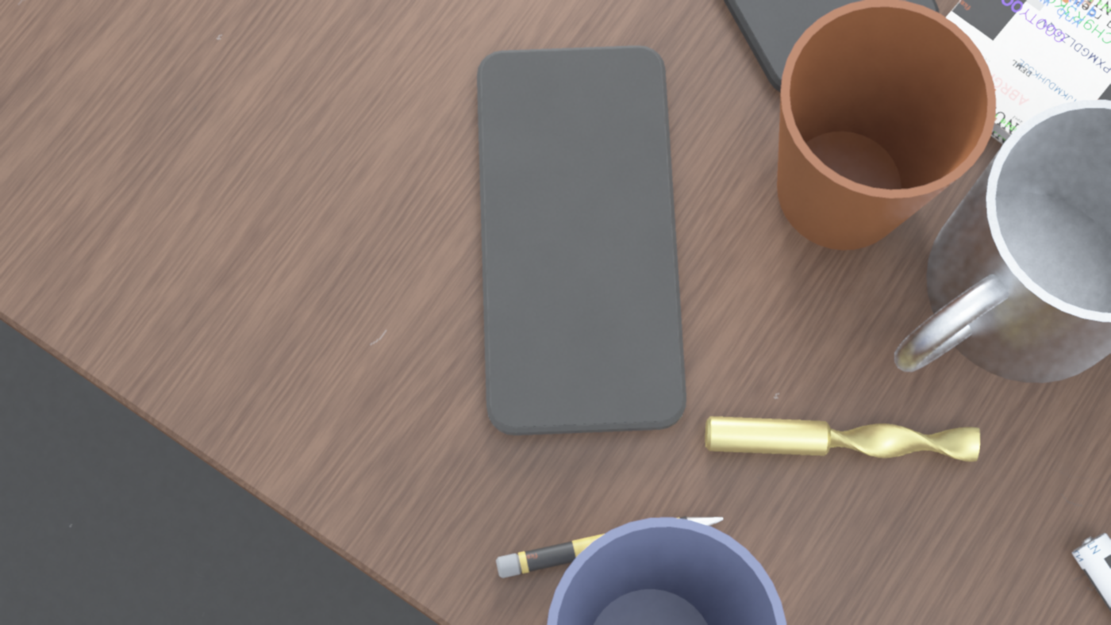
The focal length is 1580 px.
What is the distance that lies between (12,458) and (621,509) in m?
0.957

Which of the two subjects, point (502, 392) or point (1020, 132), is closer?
point (1020, 132)

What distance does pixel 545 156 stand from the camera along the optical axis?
62.3 cm

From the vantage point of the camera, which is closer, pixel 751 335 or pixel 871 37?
pixel 871 37

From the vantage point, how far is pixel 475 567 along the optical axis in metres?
0.588

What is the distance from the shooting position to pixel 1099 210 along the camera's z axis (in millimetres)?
612

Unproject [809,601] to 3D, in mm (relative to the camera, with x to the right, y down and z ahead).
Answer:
(94, 107, 584)

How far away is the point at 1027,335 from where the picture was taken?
556mm

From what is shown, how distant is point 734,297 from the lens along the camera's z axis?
61.6cm

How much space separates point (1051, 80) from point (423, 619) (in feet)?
2.875

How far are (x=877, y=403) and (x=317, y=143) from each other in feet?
0.800

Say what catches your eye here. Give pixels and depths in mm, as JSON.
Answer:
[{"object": "cup", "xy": [878, 119], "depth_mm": 615}]

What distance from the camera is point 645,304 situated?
607mm

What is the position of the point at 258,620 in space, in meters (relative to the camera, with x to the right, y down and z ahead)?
(-0.257, 0.267, 1.364)

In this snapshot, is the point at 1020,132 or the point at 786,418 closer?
the point at 1020,132

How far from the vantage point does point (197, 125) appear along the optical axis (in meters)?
0.635

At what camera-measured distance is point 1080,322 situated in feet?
1.726

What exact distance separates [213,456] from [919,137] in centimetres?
29.5
